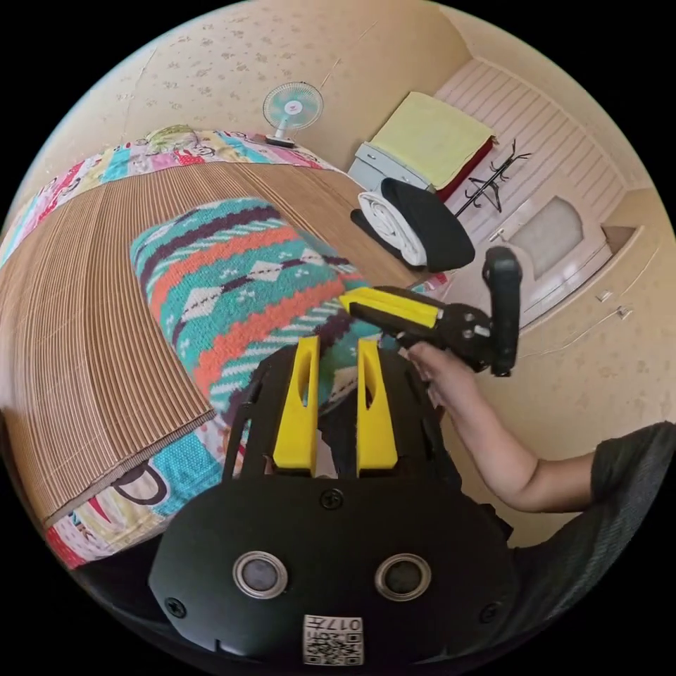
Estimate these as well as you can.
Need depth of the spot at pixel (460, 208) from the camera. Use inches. about 68.9 inches
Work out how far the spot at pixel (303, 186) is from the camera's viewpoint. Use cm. about 67.3 centimeters
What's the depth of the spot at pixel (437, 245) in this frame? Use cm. about 57.8 centimeters
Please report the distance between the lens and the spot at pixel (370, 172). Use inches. about 70.1 inches
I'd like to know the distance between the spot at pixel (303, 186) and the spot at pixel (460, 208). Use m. about 2.125 meters
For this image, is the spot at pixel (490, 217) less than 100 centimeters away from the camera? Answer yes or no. no
